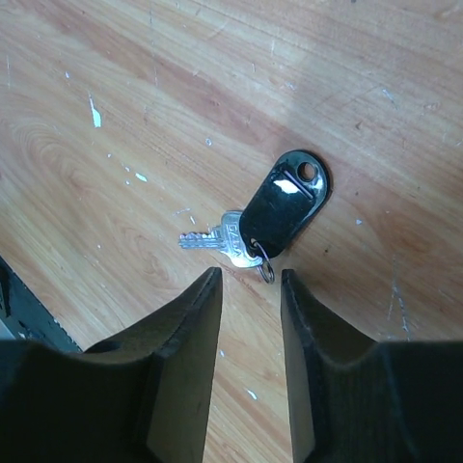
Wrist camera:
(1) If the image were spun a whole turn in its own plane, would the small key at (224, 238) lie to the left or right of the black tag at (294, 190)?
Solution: left
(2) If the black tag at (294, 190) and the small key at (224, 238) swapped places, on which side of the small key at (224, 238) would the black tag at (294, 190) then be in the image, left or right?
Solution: left
